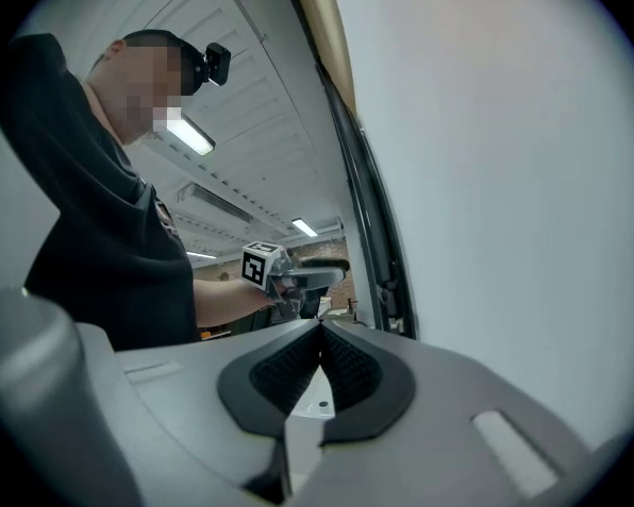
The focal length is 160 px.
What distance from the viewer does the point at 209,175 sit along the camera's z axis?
191.3cm

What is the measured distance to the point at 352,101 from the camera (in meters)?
0.33

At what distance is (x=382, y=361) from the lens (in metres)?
0.07

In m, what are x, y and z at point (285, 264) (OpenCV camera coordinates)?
(-0.058, 0.020, 0.292)

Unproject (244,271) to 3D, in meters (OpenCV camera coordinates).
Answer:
(-0.138, 0.035, 0.290)

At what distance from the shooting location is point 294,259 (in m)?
0.32

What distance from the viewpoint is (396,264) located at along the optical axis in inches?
14.15

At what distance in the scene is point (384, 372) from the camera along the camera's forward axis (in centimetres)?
6.4

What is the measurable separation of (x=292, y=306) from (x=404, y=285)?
0.814 feet

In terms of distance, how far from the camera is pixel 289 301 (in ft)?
1.01

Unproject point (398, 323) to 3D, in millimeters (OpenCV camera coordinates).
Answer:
(191, 168, 341)

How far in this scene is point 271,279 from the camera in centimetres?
27.1

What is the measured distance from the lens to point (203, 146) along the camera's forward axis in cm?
103.7
